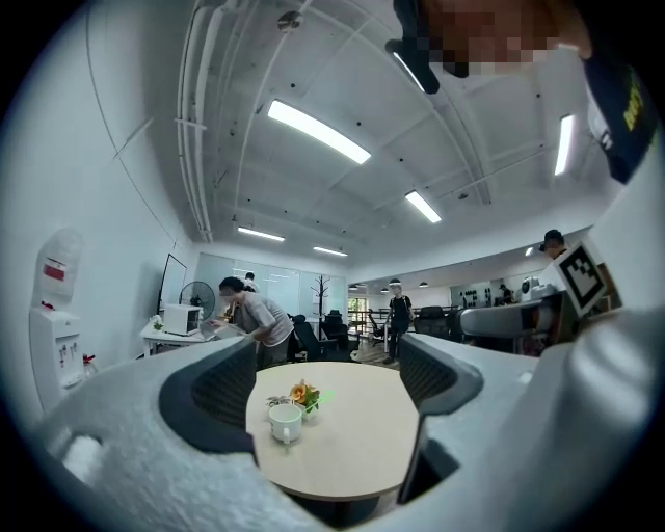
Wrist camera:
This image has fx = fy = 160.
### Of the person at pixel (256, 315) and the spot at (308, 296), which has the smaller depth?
the person at pixel (256, 315)

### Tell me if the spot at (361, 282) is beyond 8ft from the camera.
yep

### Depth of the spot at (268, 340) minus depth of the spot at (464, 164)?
about -2.1ft

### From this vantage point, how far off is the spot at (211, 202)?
about 10.8ft

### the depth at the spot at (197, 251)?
about 11.7ft

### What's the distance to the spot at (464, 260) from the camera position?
about 10.9ft

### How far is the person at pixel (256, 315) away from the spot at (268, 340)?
about 1.0ft

